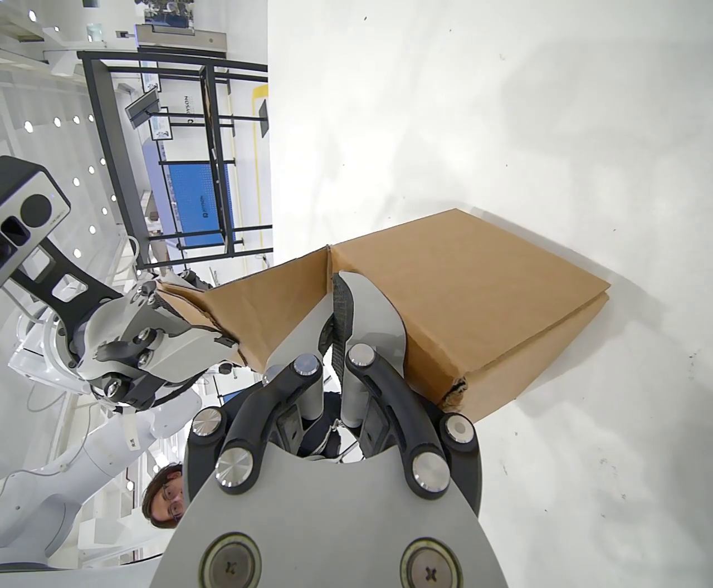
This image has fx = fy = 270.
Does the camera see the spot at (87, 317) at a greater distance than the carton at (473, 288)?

yes

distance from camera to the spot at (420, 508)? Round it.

Around 5 cm.

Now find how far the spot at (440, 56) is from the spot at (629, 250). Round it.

Just about 14 cm.

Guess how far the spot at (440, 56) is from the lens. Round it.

Depth: 15 cm.

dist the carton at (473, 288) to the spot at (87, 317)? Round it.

Just about 26 cm.

